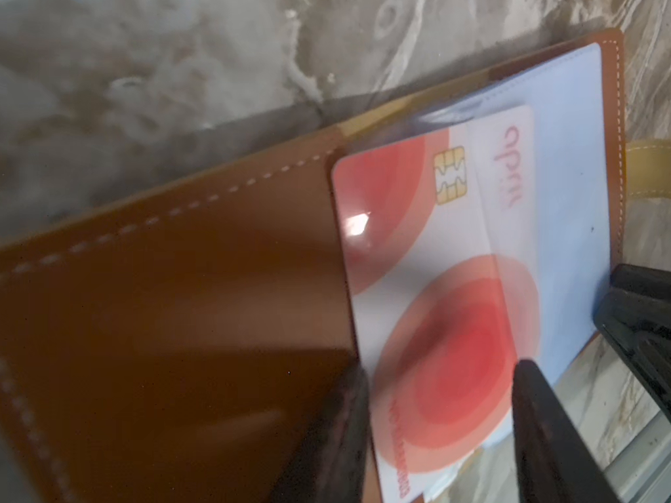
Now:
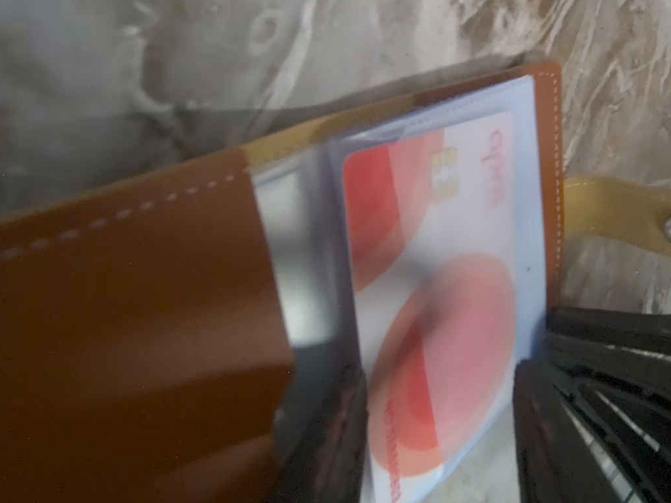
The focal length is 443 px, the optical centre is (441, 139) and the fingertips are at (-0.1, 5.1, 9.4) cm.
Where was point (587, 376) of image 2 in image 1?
[649, 331]
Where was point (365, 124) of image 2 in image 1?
[445, 100]
